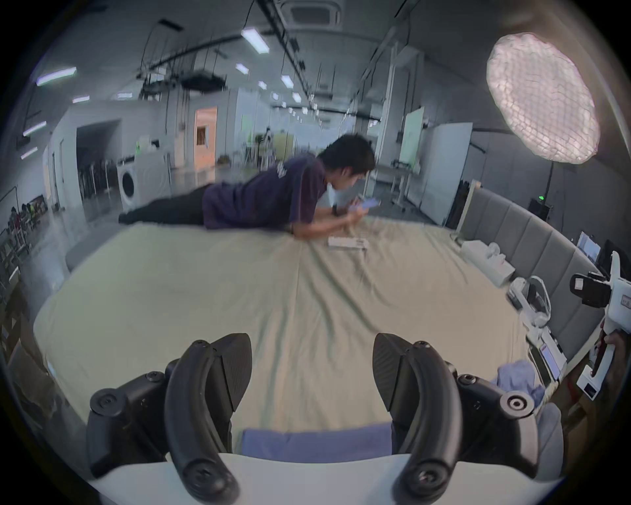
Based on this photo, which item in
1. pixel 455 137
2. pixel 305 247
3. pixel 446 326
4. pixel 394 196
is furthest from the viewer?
pixel 394 196

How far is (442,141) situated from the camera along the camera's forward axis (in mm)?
2414

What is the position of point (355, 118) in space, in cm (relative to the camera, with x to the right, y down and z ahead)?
(142.8, -486.5, 551.8)

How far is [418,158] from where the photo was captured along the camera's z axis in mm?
3239

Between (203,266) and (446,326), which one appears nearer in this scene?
(446,326)

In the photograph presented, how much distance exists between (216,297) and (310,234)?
17.19 inches

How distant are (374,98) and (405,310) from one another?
24.868ft

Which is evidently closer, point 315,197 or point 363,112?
point 315,197

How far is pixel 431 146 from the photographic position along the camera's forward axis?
2835 millimetres

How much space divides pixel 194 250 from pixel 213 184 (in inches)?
14.00

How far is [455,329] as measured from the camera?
372 millimetres

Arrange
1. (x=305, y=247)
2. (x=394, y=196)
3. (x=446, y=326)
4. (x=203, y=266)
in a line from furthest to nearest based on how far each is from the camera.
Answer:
(x=394, y=196), (x=305, y=247), (x=203, y=266), (x=446, y=326)

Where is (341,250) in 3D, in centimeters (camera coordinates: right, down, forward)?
(9.0, -1.1, 64.6)

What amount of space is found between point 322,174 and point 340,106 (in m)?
6.967

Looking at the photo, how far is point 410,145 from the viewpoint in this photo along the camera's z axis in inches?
129.35

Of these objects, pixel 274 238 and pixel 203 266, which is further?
pixel 274 238

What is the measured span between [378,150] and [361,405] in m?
6.215

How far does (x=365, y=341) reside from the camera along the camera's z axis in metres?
0.344

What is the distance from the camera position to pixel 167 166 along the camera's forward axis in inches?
70.38

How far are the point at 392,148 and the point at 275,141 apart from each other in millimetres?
3927

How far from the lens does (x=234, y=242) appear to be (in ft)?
2.008

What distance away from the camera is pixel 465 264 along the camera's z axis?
667 mm

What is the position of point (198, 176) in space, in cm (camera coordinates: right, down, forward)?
(-326.9, -216.6, 427.5)
